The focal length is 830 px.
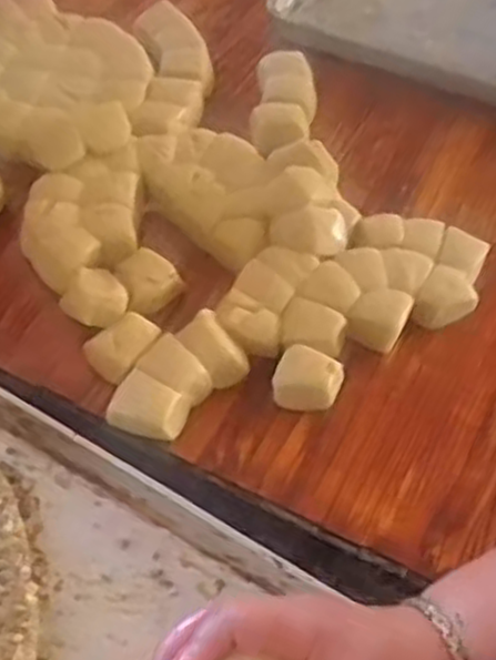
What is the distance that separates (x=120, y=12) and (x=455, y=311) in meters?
0.679

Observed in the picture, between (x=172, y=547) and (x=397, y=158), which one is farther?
(x=397, y=158)

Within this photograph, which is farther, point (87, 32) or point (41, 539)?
point (87, 32)

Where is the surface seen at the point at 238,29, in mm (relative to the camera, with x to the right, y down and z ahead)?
(-11, -394, 1123)

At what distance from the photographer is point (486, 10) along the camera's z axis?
47.92 inches

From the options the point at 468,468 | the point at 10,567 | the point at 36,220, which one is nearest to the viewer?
the point at 10,567

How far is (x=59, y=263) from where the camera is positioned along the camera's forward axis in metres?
0.831

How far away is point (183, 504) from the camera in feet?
2.333

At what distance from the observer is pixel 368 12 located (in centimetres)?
113.8

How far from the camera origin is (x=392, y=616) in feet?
1.339

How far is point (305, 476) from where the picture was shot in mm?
742

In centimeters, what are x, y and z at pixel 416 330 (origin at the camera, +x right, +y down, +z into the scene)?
(16.8, 0.0, 82.1)

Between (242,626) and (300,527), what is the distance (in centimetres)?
34.9

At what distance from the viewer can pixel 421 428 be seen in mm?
773

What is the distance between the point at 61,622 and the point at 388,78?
0.697 metres

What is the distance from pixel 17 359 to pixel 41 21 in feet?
1.492

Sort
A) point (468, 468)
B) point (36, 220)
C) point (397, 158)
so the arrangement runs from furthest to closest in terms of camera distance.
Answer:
point (397, 158), point (36, 220), point (468, 468)

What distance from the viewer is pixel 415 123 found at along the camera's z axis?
0.978 metres

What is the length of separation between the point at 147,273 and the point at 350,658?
0.499 m

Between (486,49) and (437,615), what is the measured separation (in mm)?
955

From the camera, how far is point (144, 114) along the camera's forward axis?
96.4 cm

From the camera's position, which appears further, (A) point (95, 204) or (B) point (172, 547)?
(A) point (95, 204)

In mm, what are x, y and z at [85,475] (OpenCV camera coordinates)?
(-148, 134, 768)
